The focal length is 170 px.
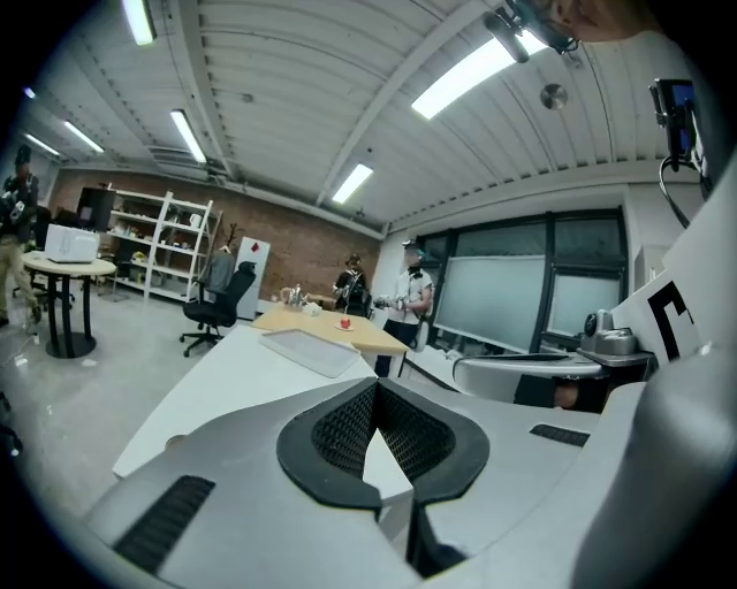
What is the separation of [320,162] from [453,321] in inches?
131.15

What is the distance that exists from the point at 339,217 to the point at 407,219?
150.0 cm

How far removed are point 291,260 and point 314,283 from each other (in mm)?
737

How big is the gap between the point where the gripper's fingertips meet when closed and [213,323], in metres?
2.189

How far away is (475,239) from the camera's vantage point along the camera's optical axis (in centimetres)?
265.4

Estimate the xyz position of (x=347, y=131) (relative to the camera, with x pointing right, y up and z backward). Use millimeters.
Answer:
(-321, 1926, -1635)

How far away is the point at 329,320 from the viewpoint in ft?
4.849

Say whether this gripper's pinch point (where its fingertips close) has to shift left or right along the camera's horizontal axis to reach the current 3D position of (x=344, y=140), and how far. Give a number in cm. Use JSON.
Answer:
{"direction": "left", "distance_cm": 37.9}

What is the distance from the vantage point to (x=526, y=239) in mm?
1897

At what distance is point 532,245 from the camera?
182.4 centimetres

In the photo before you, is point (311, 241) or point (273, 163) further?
point (311, 241)

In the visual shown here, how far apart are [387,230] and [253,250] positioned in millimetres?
2996

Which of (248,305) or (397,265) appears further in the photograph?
(397,265)

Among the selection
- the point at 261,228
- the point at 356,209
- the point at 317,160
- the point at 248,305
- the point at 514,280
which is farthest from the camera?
the point at 356,209

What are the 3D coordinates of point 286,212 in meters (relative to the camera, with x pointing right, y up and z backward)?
(-1.954, 1.788, -3.447)

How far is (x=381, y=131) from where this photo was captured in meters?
1.567

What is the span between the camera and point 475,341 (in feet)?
7.506

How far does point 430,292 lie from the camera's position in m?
1.629

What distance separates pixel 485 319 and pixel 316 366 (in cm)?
245.3

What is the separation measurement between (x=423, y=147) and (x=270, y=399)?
2.521 meters

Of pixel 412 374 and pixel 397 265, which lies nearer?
pixel 412 374

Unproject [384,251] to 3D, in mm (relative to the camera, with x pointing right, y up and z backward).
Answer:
(257, 1057, -4412)

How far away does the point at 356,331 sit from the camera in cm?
129.7

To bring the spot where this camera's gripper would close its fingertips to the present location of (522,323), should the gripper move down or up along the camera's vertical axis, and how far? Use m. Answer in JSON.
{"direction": "down", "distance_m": 0.340}

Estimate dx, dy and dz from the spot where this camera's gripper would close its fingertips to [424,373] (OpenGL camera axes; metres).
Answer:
(0.795, -1.246, -2.478)

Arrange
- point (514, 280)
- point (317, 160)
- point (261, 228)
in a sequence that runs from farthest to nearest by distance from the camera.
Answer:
point (261, 228) > point (317, 160) > point (514, 280)

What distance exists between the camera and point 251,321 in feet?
9.484
